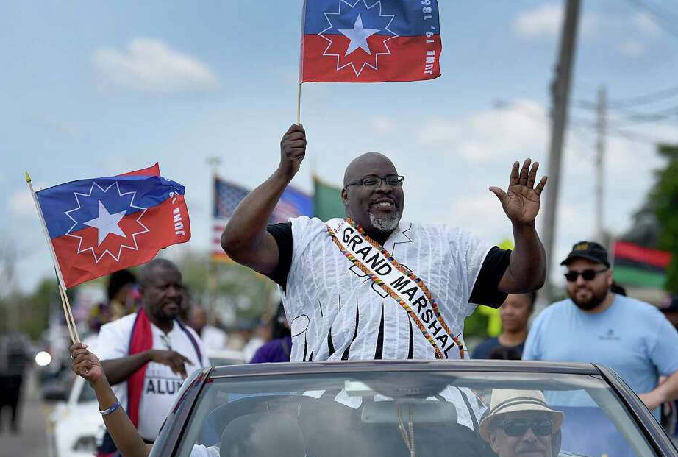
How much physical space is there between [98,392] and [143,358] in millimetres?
1547

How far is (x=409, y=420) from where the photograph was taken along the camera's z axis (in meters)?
3.59

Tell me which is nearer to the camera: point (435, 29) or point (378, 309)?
point (378, 309)

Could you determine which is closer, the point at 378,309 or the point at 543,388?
the point at 543,388

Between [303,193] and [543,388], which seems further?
[303,193]

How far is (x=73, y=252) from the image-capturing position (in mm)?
5878

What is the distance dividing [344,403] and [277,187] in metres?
1.46

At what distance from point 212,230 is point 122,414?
13.2m

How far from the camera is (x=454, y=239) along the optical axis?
5.16m

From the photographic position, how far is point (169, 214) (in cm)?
617

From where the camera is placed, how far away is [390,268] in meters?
4.93

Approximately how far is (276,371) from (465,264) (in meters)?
1.55

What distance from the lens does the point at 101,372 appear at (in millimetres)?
4938

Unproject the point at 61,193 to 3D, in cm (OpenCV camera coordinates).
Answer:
(-127, -16, 589)

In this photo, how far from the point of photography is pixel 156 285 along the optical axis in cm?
695

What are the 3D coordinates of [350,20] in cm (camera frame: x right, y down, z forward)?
(5, -95, 586)

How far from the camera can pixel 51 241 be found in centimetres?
581

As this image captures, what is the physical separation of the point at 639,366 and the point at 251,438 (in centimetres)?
379

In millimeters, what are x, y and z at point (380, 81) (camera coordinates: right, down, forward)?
(191, -678, 5898)

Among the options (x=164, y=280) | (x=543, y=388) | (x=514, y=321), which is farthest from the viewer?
(x=514, y=321)

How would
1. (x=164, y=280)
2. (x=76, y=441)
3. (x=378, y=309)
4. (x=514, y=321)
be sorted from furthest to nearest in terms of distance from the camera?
(x=76, y=441), (x=514, y=321), (x=164, y=280), (x=378, y=309)

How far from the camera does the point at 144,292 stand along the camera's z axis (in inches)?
275

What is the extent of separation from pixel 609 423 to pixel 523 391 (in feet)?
0.87
